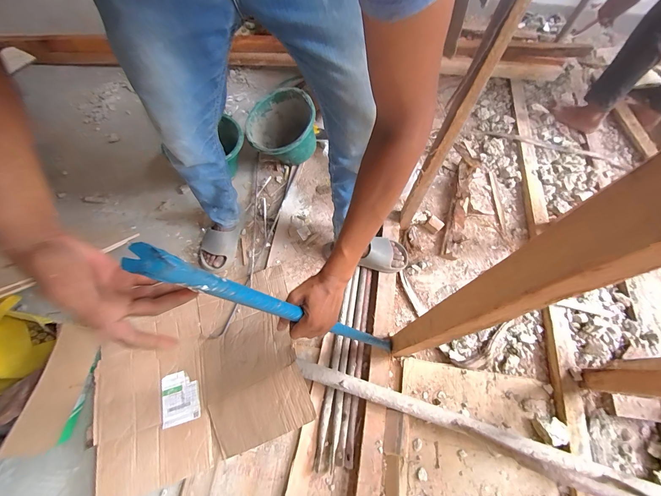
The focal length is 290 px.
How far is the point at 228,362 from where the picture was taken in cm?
84.3

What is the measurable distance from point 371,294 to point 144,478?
0.773 meters

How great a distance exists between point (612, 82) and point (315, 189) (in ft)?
3.832

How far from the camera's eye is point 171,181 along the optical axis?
121.2 cm

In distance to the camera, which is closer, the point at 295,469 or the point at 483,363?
the point at 295,469

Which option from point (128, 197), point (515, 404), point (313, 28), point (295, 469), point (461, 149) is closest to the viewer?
point (313, 28)

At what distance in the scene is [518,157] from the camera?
1.191 metres

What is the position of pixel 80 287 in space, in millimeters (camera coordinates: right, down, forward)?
(-236, 38, 271)

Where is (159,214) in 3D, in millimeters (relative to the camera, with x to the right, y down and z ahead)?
(-640, -124, 1074)

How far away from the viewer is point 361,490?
713 millimetres

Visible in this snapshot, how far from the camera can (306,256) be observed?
102.1 cm

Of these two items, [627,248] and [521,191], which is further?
[521,191]

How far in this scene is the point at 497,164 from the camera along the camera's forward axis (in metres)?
1.207

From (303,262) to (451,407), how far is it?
0.625 m

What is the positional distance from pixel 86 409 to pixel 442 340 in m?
0.974

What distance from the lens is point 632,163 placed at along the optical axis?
1237 mm

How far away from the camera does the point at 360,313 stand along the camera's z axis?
2.995 feet

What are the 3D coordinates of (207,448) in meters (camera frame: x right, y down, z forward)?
(-0.322, 0.524, 0.750)

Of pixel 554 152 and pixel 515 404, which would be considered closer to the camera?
pixel 515 404

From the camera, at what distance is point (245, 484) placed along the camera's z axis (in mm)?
734

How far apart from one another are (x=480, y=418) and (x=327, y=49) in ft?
3.222

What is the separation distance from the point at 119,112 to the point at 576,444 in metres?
2.030

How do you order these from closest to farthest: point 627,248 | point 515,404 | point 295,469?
point 627,248, point 295,469, point 515,404
